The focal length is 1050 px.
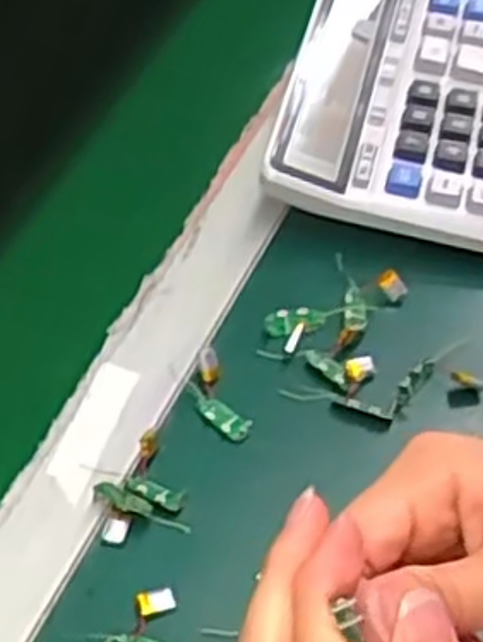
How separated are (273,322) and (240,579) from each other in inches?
5.26

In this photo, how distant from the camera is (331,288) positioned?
0.524m

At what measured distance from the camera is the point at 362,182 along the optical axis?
0.534m

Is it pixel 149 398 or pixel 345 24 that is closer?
pixel 149 398

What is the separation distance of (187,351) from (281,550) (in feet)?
0.771

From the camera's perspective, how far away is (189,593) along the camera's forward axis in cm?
42.7

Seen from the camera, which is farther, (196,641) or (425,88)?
(425,88)

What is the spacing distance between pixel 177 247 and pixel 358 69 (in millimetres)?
141

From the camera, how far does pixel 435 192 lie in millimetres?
531

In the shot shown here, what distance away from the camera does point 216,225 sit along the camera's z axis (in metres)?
0.556

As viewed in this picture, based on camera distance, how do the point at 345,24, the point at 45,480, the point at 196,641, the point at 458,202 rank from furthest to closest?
the point at 345,24 → the point at 458,202 → the point at 45,480 → the point at 196,641

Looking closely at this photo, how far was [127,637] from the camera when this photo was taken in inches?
16.29

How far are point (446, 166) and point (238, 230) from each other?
0.109m

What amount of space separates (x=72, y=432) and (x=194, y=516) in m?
0.074

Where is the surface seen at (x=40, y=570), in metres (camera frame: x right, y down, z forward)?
(-0.085, 0.106, 0.437)

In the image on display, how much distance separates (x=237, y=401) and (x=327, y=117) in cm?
16.6

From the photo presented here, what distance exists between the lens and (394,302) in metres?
0.519

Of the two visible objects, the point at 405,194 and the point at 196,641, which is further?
the point at 405,194

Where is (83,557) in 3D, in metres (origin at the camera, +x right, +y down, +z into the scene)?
(-0.067, 0.100, 0.438)

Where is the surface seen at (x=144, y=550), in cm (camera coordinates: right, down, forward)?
(-4.1, 9.7, 43.7)

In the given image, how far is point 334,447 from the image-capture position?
474 mm

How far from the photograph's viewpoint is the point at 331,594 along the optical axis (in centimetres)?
25.9

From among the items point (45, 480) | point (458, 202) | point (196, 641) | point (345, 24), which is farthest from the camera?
point (345, 24)
